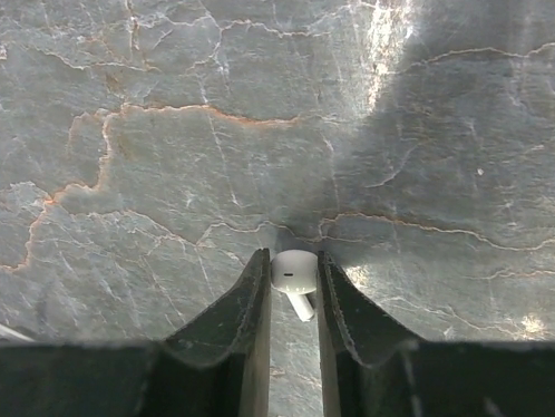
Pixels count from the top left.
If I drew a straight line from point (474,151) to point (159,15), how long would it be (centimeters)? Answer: Somewhere around 10.1 cm.
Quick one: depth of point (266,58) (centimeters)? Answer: The camera is 12.5 cm from point (266,58).
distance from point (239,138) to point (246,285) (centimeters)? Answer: The distance is about 5.4 cm.
